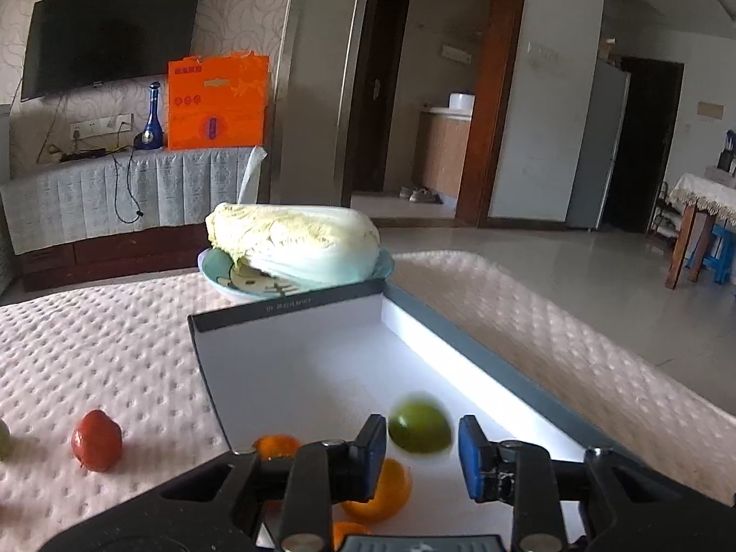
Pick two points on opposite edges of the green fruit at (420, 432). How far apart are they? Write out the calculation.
True size: about 2.1 cm
Edges: (420, 398), (420, 453)
Apparent size = 453 - 398 = 55 px
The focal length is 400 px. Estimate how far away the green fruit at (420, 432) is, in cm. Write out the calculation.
Distance from the camera = focal length * true size / apparent size = 400 * 2.1 / 55 = 15.3 cm
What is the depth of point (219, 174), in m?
1.38
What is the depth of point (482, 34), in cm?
302.5
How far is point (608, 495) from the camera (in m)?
0.07
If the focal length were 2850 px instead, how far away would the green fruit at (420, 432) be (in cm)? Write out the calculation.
Distance from the camera = focal length * true size / apparent size = 2850 * 2.1 / 55 = 108.8 cm
